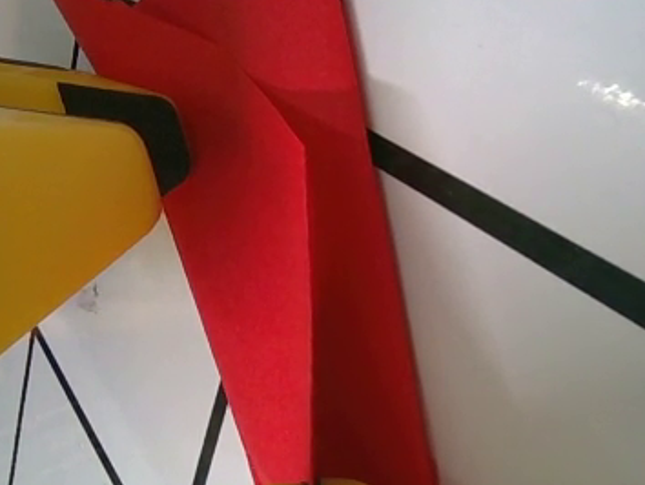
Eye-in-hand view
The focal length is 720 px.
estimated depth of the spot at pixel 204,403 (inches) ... 5.3
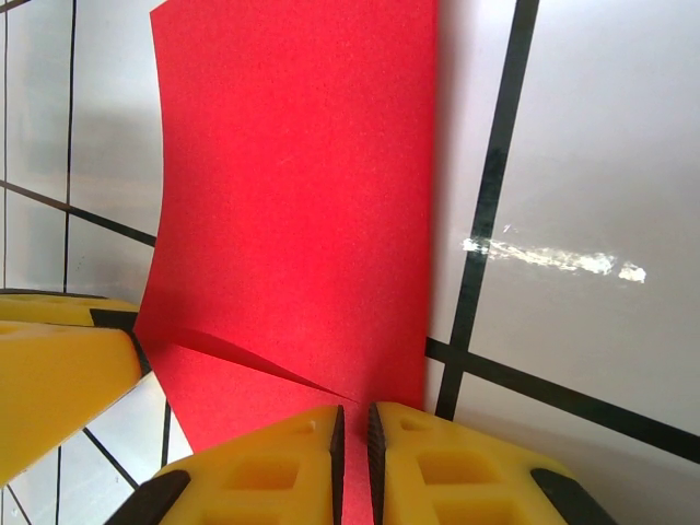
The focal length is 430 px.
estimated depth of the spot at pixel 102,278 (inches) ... 7.2
